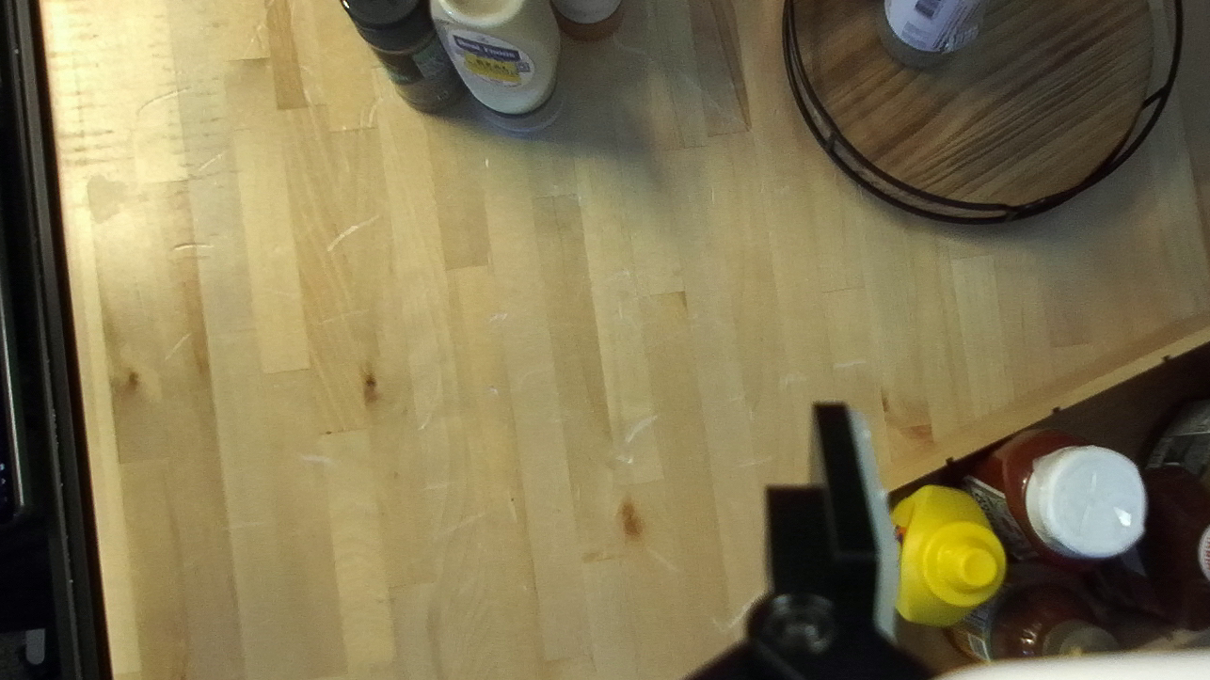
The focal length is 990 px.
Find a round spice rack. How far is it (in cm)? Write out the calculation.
Pixel: (981, 136)
Opposite edges: (788, 78), (1175, 78)
Apparent size = 1175 − 788 = 387 px
True size ≈ 24.5 cm
Depth = focal length × true size / apparent size = 990 × 24.5 / 387 = 62.7 cm
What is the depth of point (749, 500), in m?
0.602
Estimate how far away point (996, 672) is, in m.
0.095
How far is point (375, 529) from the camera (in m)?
0.582
